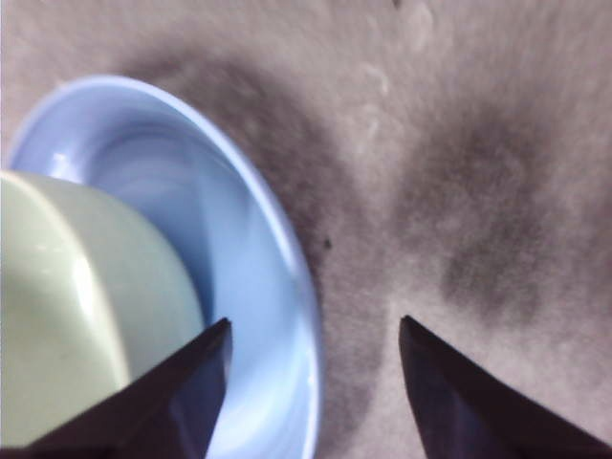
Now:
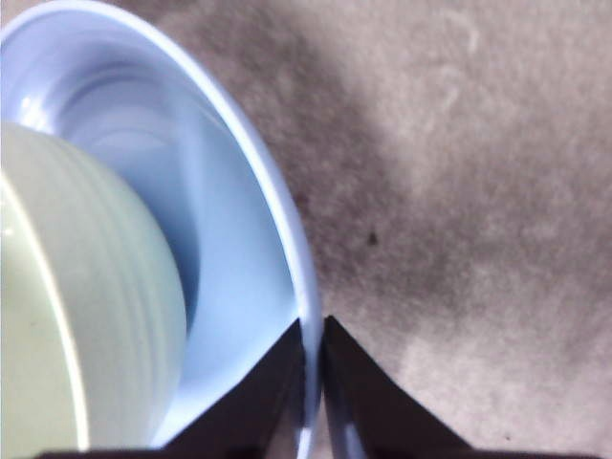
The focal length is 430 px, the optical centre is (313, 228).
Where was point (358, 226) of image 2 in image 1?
[315, 234]
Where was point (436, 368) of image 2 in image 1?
[386, 347]
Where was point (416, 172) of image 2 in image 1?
[355, 187]
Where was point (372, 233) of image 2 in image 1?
[326, 239]
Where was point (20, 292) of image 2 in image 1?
[37, 319]
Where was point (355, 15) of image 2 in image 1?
[299, 72]
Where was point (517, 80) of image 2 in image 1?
[418, 112]
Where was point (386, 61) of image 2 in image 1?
[325, 105]
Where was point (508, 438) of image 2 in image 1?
hidden
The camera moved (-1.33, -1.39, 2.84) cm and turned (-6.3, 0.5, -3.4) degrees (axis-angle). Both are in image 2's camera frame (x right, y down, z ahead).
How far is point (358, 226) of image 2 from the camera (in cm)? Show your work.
Match in image 1: (315, 234)
Lens distortion: small
Without the rotation = (315, 234) rotated by (6.3, -0.5, 3.4) degrees = (312, 187)
Disparity in x = 312 − 358 = -46 px
Pixels from centre = 312 − 313 = -1 px
Depth = (focal length × move right − pixels from centre × move ahead) ÷ disparity = (430 × (-1.33) − (-1) × 2.84) ÷ (-46) = (-571.9 − (-2.84)) ÷ (-46) = -569.06 ÷ (-46) = 12.4 cm
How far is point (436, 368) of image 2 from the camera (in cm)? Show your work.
Match in image 1: (386, 347)
Lens distortion: small
Without the rotation = (386, 347) rotated by (6.3, -0.5, 3.4) degrees = (375, 301)
Disparity in y = 301 − 368 = -67 px
Pixels from centre = 301 − 228 = 73 px
Depth = (focal length × move down − pixels from centre × move ahead) ÷ disparity = (430 × (-1.39) − 73 × 2.84) ÷ (-67) = (-597.7 − 207.32) ÷ (-67) = -805.02 ÷ (-67) = 12.0 cm
